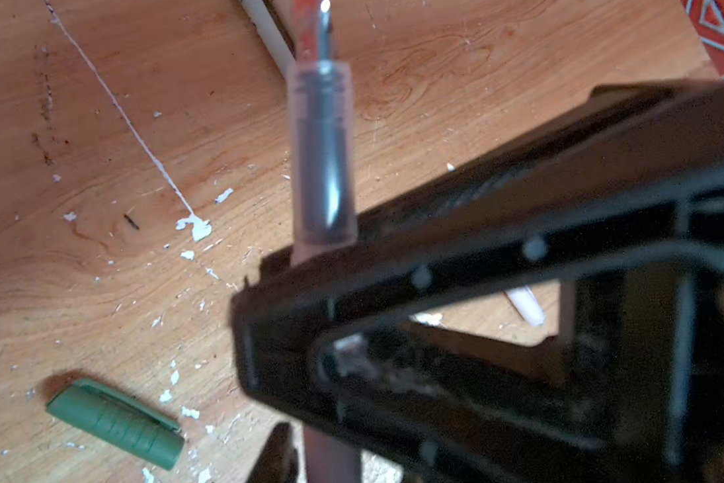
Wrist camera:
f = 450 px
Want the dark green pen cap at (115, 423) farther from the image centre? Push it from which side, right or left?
right
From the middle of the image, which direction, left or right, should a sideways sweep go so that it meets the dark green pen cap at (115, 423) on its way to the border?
left
